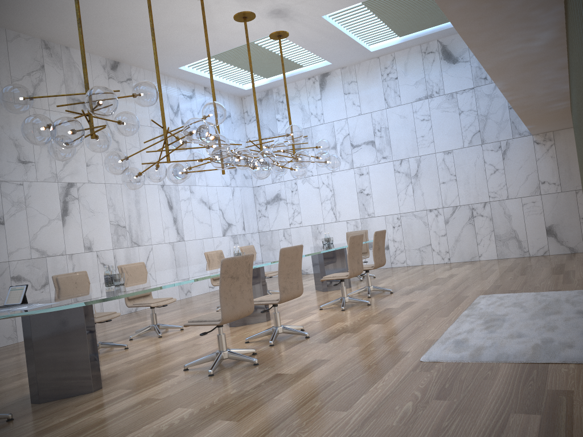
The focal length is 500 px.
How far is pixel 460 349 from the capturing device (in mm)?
4154

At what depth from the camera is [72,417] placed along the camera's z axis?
12.2 feet

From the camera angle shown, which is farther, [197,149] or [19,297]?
[197,149]

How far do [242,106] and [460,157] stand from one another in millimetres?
6060

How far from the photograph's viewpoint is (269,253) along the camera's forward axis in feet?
27.9

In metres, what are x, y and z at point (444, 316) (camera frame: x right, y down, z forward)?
(1.70, 1.09, 5.63)

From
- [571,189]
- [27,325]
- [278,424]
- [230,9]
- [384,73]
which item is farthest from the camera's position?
[384,73]

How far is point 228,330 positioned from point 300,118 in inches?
307

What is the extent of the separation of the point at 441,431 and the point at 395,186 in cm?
956

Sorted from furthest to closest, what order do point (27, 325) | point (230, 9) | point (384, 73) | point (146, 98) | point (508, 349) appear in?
point (384, 73) > point (230, 9) > point (146, 98) > point (27, 325) > point (508, 349)

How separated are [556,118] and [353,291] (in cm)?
459

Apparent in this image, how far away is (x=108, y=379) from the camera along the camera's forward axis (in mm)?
4695

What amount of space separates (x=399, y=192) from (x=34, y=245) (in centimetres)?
772

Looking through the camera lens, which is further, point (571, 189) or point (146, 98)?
point (571, 189)

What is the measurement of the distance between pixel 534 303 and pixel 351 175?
7.22 metres

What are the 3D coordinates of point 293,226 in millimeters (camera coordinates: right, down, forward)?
(52, 217, 13287)

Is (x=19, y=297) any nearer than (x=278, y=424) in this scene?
No

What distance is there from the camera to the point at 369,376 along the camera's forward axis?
3.78 m

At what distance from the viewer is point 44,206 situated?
8.37 meters

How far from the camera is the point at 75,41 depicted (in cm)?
897

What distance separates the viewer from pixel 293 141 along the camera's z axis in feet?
24.4

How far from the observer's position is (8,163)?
7933mm

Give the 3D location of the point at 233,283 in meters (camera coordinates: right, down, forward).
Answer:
(-0.52, 0.58, 4.53)
